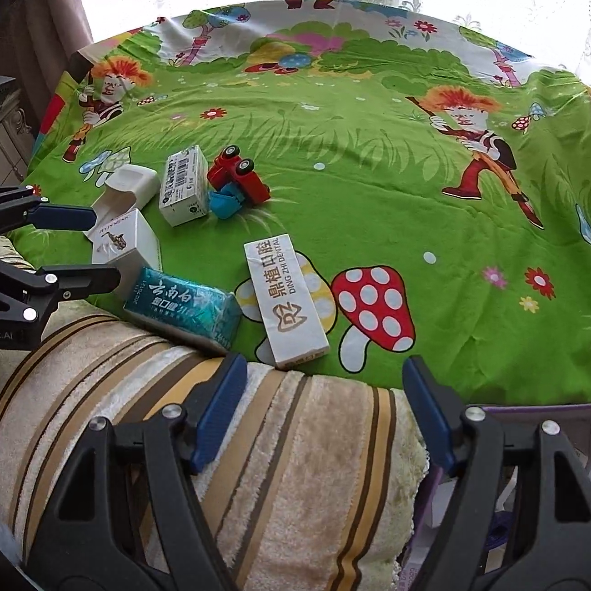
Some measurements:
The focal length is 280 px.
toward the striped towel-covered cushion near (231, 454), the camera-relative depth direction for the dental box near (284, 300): closer
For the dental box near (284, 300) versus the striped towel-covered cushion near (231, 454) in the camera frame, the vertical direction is up.
